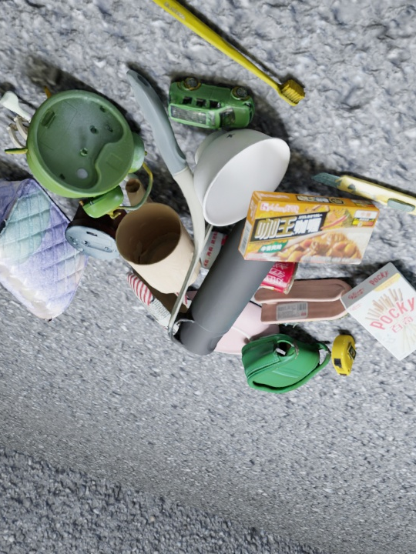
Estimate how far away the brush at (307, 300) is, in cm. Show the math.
Edges: (253, 297), (350, 289)
True size across the line of sight ≈ 13.8 cm
Size in the image = √((350 − 253)² + (297 − 289)²) = 97 px
Focal length ≈ 710 px
Distance from the camera = focal length × true size ÷ size in the image = 710 × 13.8 ÷ 97 = 101.0 cm
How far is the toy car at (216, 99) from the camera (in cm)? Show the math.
Edges: (168, 94), (254, 111)
True size across the line of sight ≈ 9.1 cm
Size in the image = √((254 − 168)² + (111 − 94)²) = 88 px
Distance from the camera = focal length × true size ÷ size in the image = 710 × 9.1 ÷ 88 = 73.4 cm
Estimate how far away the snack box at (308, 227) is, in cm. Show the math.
Edges: (244, 224), (371, 233)
True size across the line of sight ≈ 14.5 cm
Size in the image = √((371 − 244)² + (233 − 224)²) = 127 px
Distance from the camera = focal length × true size ÷ size in the image = 710 × 14.5 ÷ 127 = 81.1 cm
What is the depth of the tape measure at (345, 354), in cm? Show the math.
Edges: (344, 333), (344, 375)
True size across the line of sight ≈ 6.8 cm
Size in the image = 375 − 333 = 42 px
Distance from the camera = focal length × true size ÷ size in the image = 710 × 6.8 ÷ 42 = 115.0 cm
